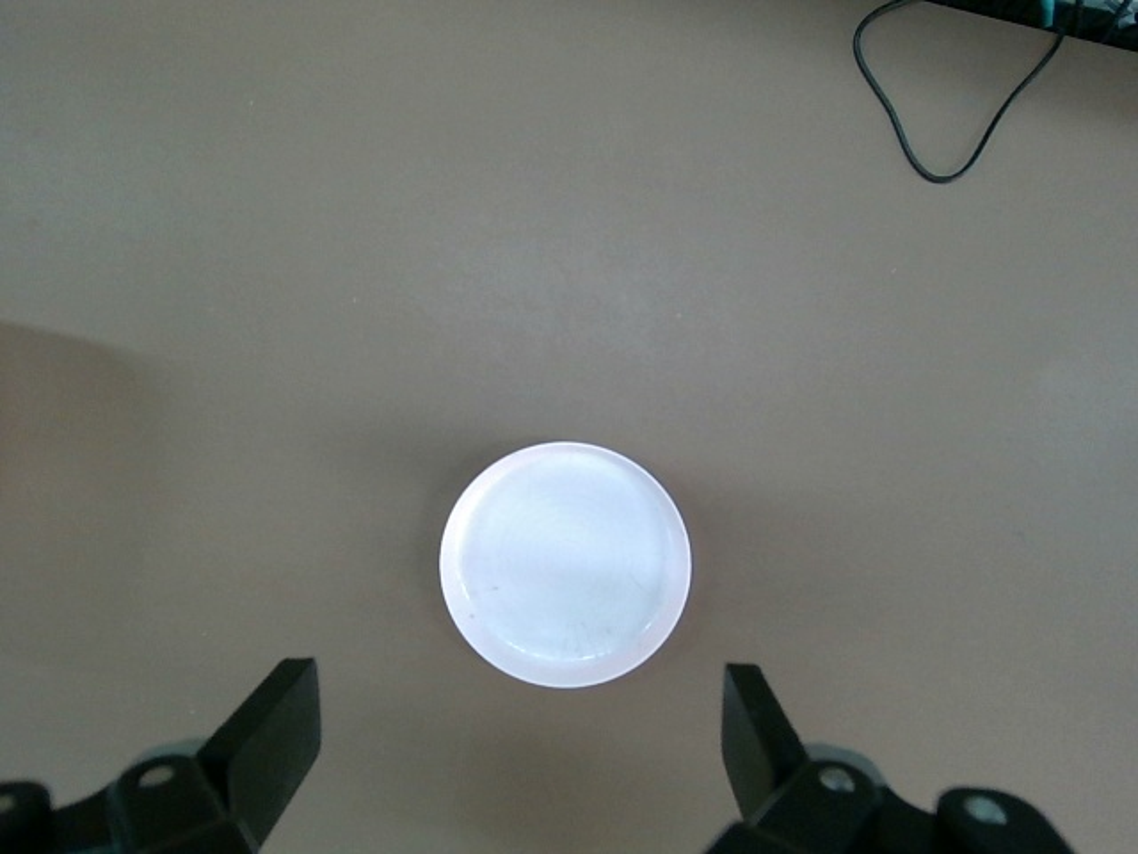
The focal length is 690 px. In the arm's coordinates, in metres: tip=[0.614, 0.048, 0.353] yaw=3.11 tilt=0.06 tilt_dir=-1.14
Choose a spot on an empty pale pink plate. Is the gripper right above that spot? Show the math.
Empty pale pink plate: at (566, 563)
Spot straight below the gripper: (568, 482)
Error right in the picture: about -0.003 m
Error up in the picture: about -0.061 m
Picture right, in the arm's axes = (cos(yaw), sin(yaw)) = (cos(3.11), sin(3.11)) = (-1.000, 0.032)
Picture up, in the arm's axes = (-sin(yaw), cos(yaw)) = (-0.032, -1.000)
Move = error right * picture right + error up * picture up = -0.003 * (-1.000, 0.032) + (-0.061) * (-0.032, -1.000) = (0.005, 0.061) m
Goal = tip + move = (0.614, 0.048) + (0.005, 0.061) = (0.619, 0.109) m
Distance to move = sqrt(0.005^2 + 0.061^2) = 0.061 m
Lined up (within 0.02 m)? 0.061 >= 0.02, so no
